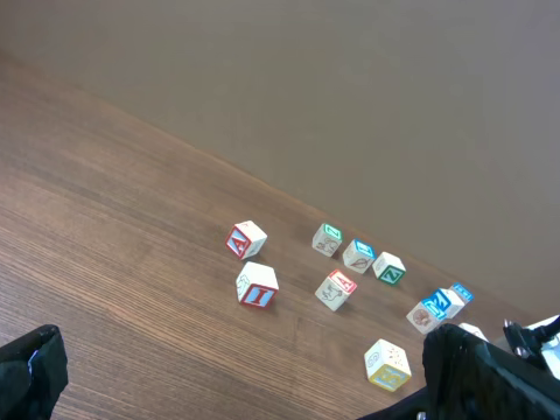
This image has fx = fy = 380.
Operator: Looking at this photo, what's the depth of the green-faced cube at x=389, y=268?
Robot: Close to 52.5 cm.
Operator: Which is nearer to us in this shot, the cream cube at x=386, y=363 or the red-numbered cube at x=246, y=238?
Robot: The cream cube, by the look of it.
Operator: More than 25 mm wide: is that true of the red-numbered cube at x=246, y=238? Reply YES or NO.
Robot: YES
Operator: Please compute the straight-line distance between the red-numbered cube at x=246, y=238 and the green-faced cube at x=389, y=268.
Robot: Best guess: 23.1 cm.
